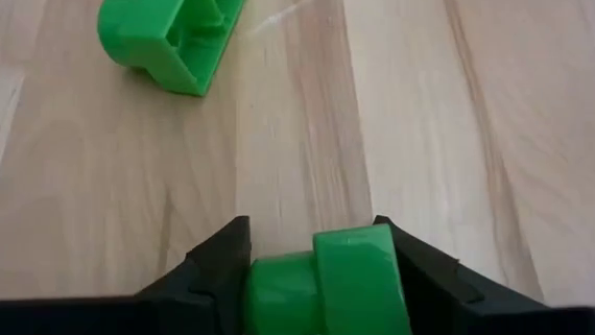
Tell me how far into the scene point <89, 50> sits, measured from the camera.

4 inches

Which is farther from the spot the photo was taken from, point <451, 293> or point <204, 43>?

Point <204, 43>

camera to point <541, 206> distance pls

4 inches

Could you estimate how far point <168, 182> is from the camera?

4 inches

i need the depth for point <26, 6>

4 inches

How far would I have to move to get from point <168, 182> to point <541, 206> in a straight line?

4 inches

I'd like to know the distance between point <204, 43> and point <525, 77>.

4 inches

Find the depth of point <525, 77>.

4 inches

